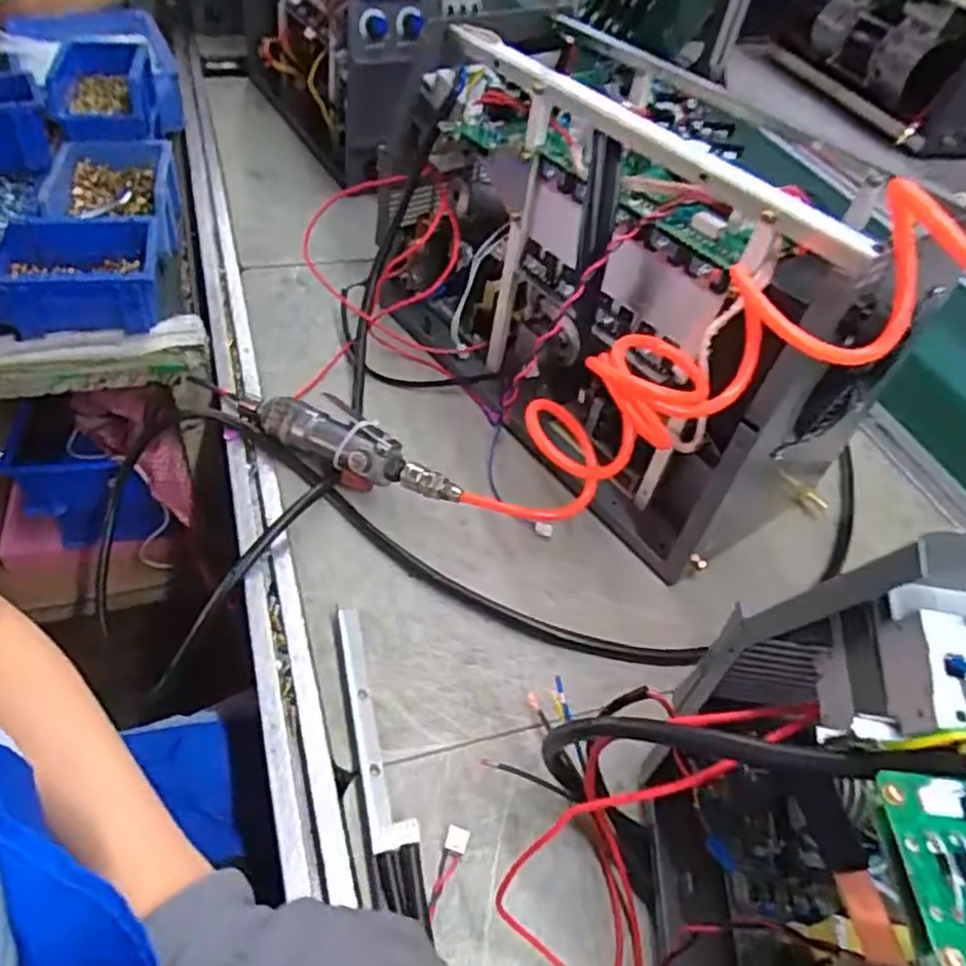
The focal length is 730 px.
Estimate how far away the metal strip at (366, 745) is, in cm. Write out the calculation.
Edge pixels: (338, 608), (375, 844)
True size ≈ 16.4 cm
Apparent size = √((375 - 338)² + (844 - 608)²) = 239 px
Depth = focal length · true size / apparent size = 730 · 16.4 / 239 = 50.1 cm
